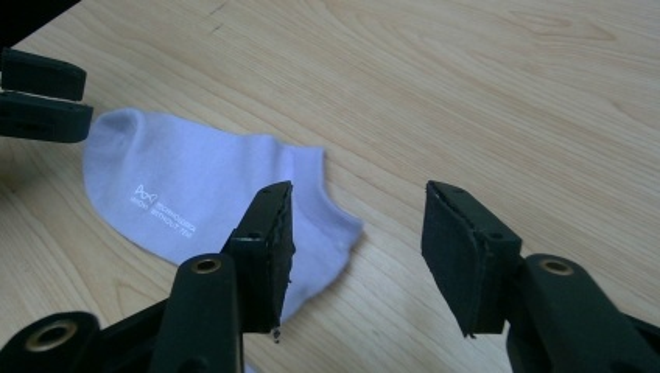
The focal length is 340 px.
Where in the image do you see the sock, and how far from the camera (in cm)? x=179, y=187, 19.2 centimetres
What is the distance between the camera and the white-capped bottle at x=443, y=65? The camera can't see the white-capped bottle from here.
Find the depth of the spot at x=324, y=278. Looks like 14.6 centimetres.
